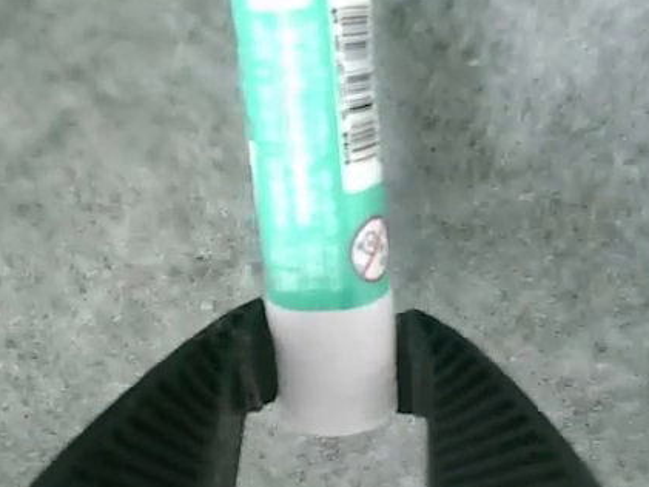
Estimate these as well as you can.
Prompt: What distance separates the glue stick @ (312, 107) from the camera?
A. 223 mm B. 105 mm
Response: B. 105 mm

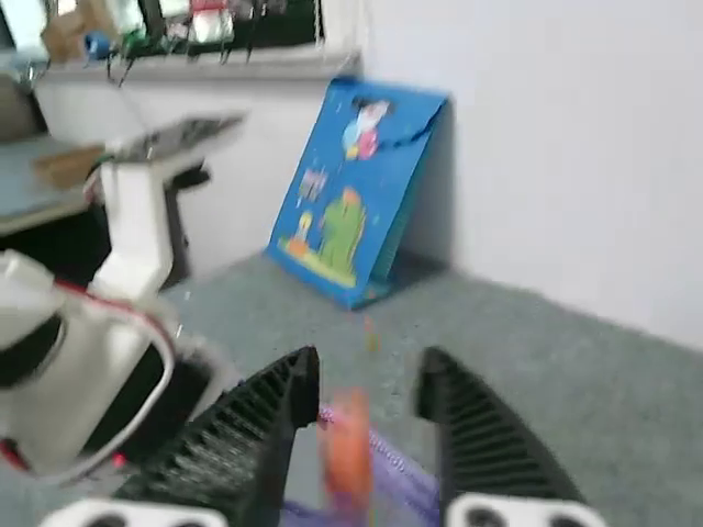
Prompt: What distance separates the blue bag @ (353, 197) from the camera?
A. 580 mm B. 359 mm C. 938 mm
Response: A. 580 mm

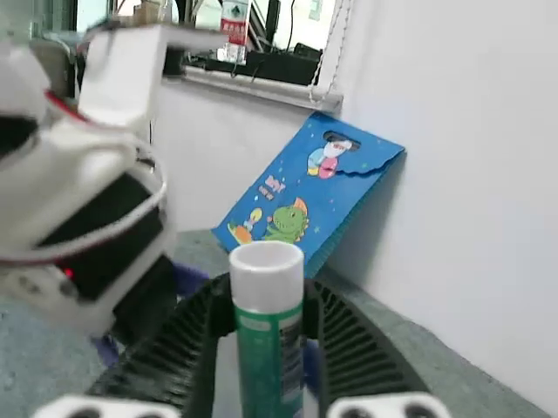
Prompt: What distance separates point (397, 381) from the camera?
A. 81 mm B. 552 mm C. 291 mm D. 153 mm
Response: A. 81 mm

